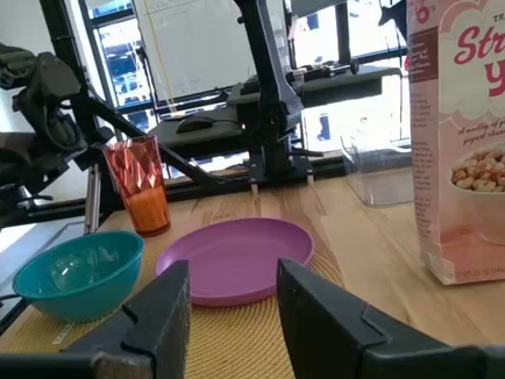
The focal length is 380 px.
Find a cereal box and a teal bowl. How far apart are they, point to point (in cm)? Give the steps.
Cereal box: pixel (485, 42), depth ≈ 28.4 cm
Teal bowl: pixel (79, 272), depth ≈ 49.4 cm
Gap in the image plane ≈ 42.7 cm
Depth gap = 49.4 - 28.4 = 21.0 cm
Distance = √(gap in the image plane² + depth gap²) = √(42.7² + 21.0²) = 47.6 cm
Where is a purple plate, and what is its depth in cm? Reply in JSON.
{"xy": [232, 250], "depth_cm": 51.4}
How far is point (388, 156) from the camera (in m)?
0.561
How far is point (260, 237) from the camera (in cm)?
52.0
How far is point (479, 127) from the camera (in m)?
0.314
